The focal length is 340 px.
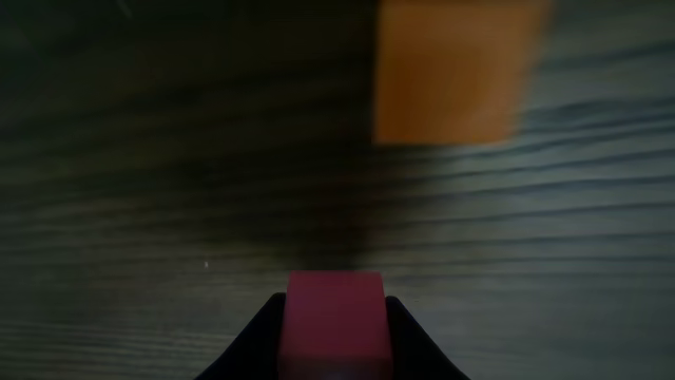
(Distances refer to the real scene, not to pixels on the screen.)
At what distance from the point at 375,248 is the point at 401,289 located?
0.067 ft

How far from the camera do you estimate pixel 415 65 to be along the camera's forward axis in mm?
61

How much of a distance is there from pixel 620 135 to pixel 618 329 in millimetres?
77

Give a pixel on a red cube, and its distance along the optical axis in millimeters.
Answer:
(332,316), 79 millimeters

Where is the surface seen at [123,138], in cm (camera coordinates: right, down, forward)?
(-6.2, -1.6, 10.3)

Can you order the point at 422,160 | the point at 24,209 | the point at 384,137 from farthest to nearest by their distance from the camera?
the point at 24,209, the point at 422,160, the point at 384,137

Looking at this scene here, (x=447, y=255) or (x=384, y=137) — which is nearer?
(x=384, y=137)

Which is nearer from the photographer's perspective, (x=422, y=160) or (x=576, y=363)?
(x=422, y=160)

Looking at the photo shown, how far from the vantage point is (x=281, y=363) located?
6.7 centimetres

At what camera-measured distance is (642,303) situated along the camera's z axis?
11.6 centimetres

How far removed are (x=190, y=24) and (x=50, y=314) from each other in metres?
0.141

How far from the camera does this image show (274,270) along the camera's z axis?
12.4 centimetres

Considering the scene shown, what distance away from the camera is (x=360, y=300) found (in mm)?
84

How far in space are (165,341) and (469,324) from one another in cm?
12.8

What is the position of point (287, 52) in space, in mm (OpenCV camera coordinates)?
(-11, -35, 87)

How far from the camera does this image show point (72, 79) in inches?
3.75

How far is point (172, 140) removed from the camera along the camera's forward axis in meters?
0.102

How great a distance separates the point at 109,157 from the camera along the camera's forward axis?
4.20 inches

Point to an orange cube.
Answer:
(454, 69)
